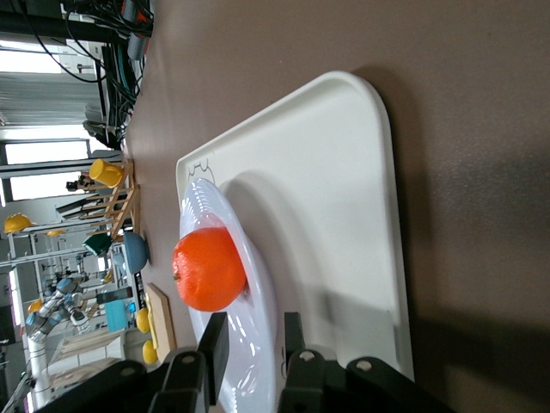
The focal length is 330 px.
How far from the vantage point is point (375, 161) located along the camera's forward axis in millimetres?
145

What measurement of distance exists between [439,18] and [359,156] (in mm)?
63

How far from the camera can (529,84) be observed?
0.100m

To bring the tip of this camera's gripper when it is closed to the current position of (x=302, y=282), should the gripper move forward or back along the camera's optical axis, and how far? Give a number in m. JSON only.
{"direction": "forward", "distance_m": 0.062}

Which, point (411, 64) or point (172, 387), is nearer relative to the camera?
point (172, 387)

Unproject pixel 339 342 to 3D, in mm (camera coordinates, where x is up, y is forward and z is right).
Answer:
(-80, 197, 37)

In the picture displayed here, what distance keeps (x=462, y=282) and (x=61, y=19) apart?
3.086ft

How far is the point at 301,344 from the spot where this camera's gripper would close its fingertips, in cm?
4.1

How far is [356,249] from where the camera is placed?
172 mm

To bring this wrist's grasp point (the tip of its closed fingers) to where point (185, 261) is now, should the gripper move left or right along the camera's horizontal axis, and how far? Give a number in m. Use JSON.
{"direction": "left", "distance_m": 0.065}

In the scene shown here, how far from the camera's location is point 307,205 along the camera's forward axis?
0.207 metres

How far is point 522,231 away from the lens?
10.7 cm

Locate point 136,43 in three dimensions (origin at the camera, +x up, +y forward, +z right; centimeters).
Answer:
(31.6, 63.4, -27.1)

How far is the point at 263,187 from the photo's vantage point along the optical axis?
0.258 meters

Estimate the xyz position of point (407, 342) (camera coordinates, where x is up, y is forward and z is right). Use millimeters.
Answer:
(-61, 149, 59)

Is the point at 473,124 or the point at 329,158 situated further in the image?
the point at 329,158

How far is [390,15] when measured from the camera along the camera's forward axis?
0.140m

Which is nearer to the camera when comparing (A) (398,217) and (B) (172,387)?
(B) (172,387)

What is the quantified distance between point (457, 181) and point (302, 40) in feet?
0.414

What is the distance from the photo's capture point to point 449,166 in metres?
0.126

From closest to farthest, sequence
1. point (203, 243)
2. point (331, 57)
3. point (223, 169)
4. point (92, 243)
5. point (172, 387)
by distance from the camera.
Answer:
point (172, 387) < point (331, 57) < point (203, 243) < point (223, 169) < point (92, 243)

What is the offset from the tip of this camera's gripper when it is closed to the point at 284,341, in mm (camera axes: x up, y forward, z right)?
(-45, 98, 16)

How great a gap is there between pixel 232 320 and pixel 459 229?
0.843 feet

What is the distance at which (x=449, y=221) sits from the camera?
5.08 inches

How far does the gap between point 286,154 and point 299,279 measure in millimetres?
85

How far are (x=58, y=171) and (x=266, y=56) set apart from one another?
1.283 m

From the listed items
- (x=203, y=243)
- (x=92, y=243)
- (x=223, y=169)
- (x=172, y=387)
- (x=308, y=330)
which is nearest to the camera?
(x=172, y=387)
